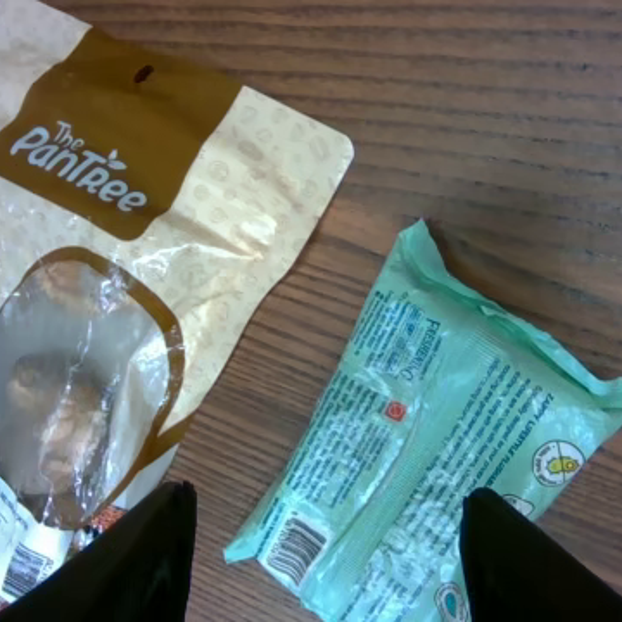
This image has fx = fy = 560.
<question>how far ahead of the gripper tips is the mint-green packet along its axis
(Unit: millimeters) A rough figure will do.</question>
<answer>About 52 mm.</answer>
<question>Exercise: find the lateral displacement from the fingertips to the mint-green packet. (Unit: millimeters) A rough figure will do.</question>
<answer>Right: 35 mm.</answer>
